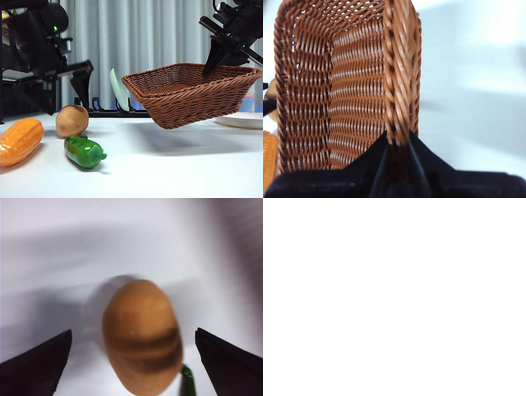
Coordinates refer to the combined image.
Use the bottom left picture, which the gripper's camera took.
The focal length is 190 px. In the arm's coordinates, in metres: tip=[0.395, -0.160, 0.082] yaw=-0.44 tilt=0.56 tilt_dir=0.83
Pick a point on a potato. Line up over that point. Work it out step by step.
Potato: pixel (142, 338)
Going straight down, the gripper lands at: (134, 335)
Offset right in the picture ≈ 0.004 m
Offset up in the picture ≈ -0.002 m
Picture right, in the arm's axes = (cos(yaw), sin(yaw)) = (cos(-0.44), sin(-0.44)) = (0.905, -0.426)
Picture up, in the arm's axes = (-sin(yaw), cos(yaw)) = (0.426, 0.905)
Move = offset right × picture right + offset up × picture up = 0.004 × (0.905, -0.426) + (-0.002) × (0.426, 0.905) = (0.003, -0.004) m
Target = tip + move = (0.395, -0.160) + (0.003, -0.004) = (0.398, -0.164) m
Length of the move = √(0.003² + (-0.004)²) = 0.005 m
Lined up before the move (within 0.02 m)? 0.005 < 0.02, so yes
